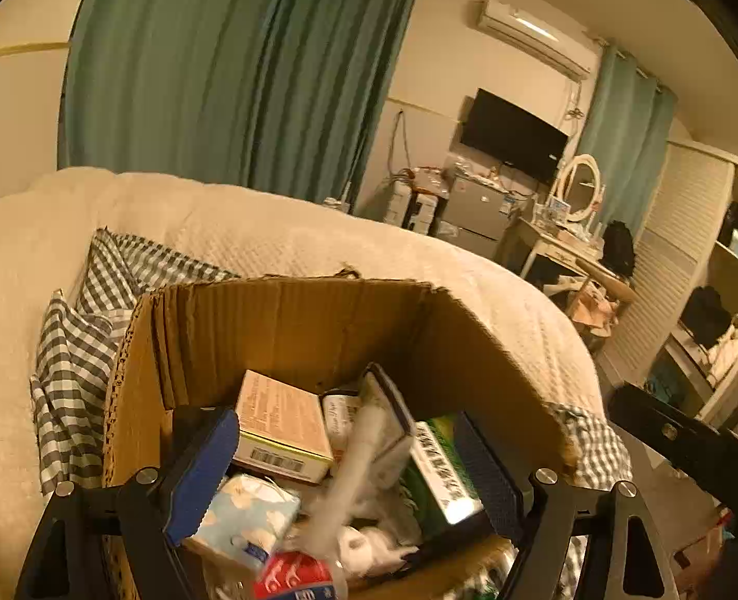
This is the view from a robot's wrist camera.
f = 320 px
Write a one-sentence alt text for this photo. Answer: A gripper reaches over an open cardboard box of small packaged items on a bed, with teal curtains and a wall-mounted screen in the background.
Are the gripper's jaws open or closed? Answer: They are open.
How much distance lies between the red-and-blue bottle at (296, 588) and the open cardboard box at (306, 323), point to point? Answer: My estimate is 22.1 centimeters.
I want to know how far the point at (441, 469) is from the spot at pixel (418, 441). Answer: The distance is about 3.0 centimeters.
Is the separation between the spot at pixel (418, 441) and the camera under 30 centimeters? Answer: yes
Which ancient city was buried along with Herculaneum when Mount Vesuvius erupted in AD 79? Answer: Pompeii was buried by the eruption of Mount Vesuvius in AD 79.
How far does the point at (441, 469) lie from the point of view of this shot? Answer: The point at (441, 469) sits about 21.6 centimeters away.
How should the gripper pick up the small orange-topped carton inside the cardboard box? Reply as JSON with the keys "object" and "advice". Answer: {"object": "small orange-topped carton", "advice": "Grip it gently by two opposite sides so it does not get crushed, and lift it straight up clear of the box walls."}
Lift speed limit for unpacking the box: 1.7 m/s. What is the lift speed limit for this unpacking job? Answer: The lift speed limit is 1.7 m/s.
